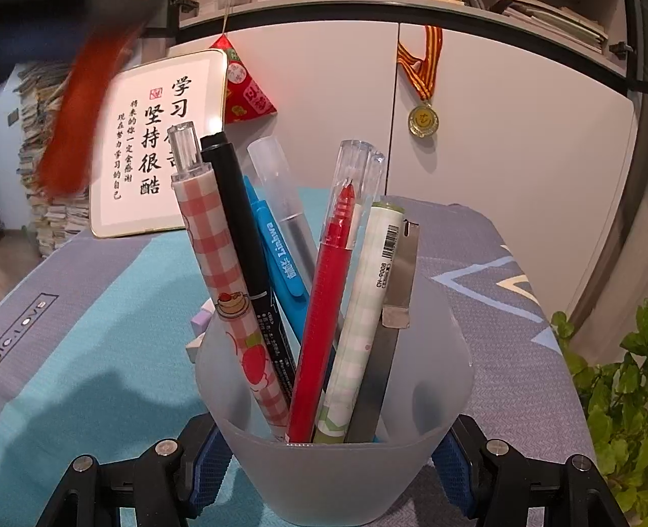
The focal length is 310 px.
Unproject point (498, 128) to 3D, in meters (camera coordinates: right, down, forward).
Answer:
(0.325, -0.269, 0.490)

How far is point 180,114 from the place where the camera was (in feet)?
1.083

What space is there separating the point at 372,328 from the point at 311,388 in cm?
2.5

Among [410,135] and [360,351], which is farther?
[410,135]

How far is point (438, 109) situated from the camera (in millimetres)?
510

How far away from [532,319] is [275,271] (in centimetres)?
23.3

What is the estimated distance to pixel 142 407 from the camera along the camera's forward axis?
0.150 meters

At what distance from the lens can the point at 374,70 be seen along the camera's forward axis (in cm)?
50.3

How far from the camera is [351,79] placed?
1.713 feet

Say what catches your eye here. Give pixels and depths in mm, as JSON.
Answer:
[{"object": "framed calligraphy board", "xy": [153, 146], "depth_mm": 331}, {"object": "frosted plastic pen cup", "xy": [335, 459], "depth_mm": 61}, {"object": "hanging medal", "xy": [422, 119], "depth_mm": 514}]

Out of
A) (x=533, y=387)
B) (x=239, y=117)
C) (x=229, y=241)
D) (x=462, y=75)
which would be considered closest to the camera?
(x=229, y=241)

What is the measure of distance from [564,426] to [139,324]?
12.36 inches

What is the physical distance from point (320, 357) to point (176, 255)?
26.3cm

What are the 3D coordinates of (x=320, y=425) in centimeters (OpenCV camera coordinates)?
(-0.1, 5.2, 9.1)

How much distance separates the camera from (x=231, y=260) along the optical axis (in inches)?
3.01

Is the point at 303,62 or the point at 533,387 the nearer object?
the point at 533,387

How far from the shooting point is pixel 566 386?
15.9cm

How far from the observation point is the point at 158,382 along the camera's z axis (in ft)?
0.550
